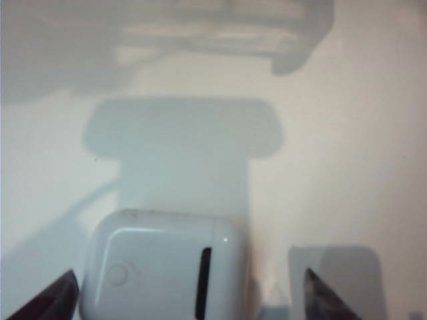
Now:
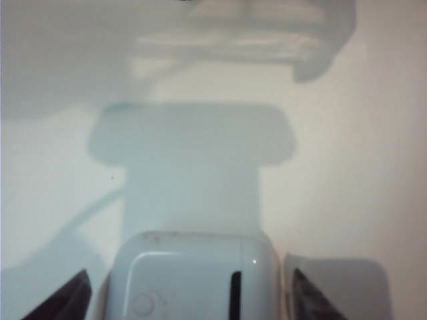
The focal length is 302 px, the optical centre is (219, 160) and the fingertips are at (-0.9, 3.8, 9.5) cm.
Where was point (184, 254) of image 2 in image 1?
[159, 230]
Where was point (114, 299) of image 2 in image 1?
[92, 270]
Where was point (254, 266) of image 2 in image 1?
[225, 243]
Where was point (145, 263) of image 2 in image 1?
[122, 238]
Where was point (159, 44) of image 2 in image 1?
[143, 34]
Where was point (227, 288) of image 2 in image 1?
[197, 262]
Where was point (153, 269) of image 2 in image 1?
[129, 243]
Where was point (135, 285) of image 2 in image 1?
[112, 257]
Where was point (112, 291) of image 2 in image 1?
[90, 262]
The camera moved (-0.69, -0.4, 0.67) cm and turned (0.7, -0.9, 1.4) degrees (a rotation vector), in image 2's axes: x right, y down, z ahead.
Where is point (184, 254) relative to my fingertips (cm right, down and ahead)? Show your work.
Same point in image 1: (159, 230)
Lens distortion: small
Without the rotation = (159, 230) rotated by (-0.7, 0.9, -1.4) degrees = (166, 235)
Shift in y = 235 - 254 = -19 px
Pixels from centre = 235 - 160 = 75 px
Depth = (focal length × move down - pixels from centre × move ahead) / shift = (302 × (-0.4) - 75 × 0.67) / (-19) = (-120.8 - 50.25) / (-19) = -171.05 / (-19) = 9.0 cm
Right of the camera = (x - centre x) × depth / focal length = (184 - 219) × 9.0 / 302 = -1.0 cm
Down from the camera = (y - centre y) × depth / focal length = (254 - 160) × 9.0 / 302 = 2.8 cm
From the fingertips = (right, down, depth) - fingertips = (-1.0, 2.8, 9.0) - (-0.9, 3.8, 9.5) = (-0.1, -1.0, -0.5) cm
Between the fingers? maybe
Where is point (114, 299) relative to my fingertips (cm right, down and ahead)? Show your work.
Same point in image 1: (92, 270)
Lens distortion: small
Without the rotation = (92, 270) rotated by (-0.7, 0.9, -1.4) degrees = (100, 276)
Shift in y = 276 - 299 = -23 px
Pixels from centre = 276 - 160 = 116 px
Depth = (focal length × move down - pixels from centre × move ahead) / shift = (302 × (-0.4) - 116 × 0.67) / (-23) = (-120.8 - 77.72) / (-23) = -198.52 / (-23) = 8.6 cm
Right of the camera = (x - centre x) × depth / focal length = (114 - 219) × 8.6 / 302 = -3.0 cm
Down from the camera = (y - centre y) × depth / focal length = (299 - 160) × 8.6 / 302 = 4.0 cm
From the fingertips = (right, down, depth) - fingertips = (-3.0, 4.0, 8.6) - (-0.9, 3.8, 9.5) = (-2.1, 0.2, -0.9) cm
Between the fingers? maybe
